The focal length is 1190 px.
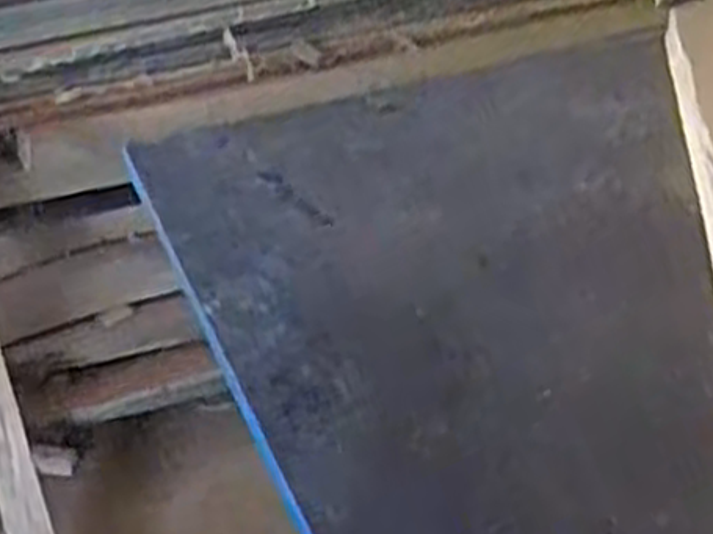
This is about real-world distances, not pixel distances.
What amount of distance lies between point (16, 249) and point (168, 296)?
0.570ft

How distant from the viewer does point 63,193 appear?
127.2 centimetres

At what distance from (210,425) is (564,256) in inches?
34.52

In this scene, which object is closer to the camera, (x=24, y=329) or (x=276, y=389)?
(x=276, y=389)

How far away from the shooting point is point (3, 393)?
1.108m

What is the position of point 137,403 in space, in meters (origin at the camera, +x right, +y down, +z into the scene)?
(-0.223, 0.139, 1.199)

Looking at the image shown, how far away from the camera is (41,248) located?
49.94 inches

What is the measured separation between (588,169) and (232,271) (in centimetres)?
13.7

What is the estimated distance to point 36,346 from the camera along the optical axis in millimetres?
1201

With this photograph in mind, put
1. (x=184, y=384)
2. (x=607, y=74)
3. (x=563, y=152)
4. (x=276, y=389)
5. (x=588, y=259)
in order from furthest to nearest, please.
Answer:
(x=184, y=384)
(x=607, y=74)
(x=563, y=152)
(x=588, y=259)
(x=276, y=389)

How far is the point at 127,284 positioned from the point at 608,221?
36.24 inches

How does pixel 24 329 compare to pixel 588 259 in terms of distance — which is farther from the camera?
pixel 24 329

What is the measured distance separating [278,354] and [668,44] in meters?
0.235

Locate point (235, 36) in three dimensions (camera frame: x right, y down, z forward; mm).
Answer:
(-128, -244, 1262)

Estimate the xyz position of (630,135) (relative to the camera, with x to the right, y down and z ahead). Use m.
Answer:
(0.103, -0.050, 0.457)

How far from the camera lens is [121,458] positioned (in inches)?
48.76

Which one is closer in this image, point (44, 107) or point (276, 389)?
point (276, 389)

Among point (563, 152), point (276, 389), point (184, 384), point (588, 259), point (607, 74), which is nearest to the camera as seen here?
point (276, 389)

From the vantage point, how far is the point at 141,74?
48.93 inches

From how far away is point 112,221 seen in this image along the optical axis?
128.6 centimetres

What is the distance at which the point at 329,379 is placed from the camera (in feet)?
1.192

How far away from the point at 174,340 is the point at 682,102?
0.845 m

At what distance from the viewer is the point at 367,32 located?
131.2 cm
